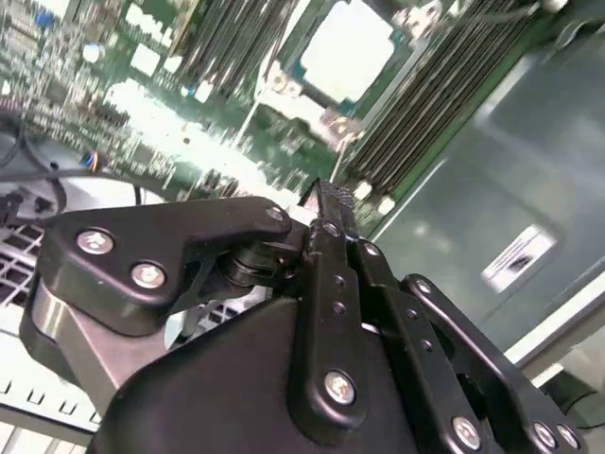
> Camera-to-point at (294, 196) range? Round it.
26 centimetres
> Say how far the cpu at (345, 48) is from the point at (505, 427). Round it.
20 centimetres
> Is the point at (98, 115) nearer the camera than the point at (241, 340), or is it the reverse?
the point at (241, 340)
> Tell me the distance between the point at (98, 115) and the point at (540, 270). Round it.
25 centimetres
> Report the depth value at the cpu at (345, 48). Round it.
21 centimetres
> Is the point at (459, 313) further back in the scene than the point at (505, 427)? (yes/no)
yes
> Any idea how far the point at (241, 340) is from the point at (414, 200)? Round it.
21 centimetres
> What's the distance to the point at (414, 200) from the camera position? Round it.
26 centimetres
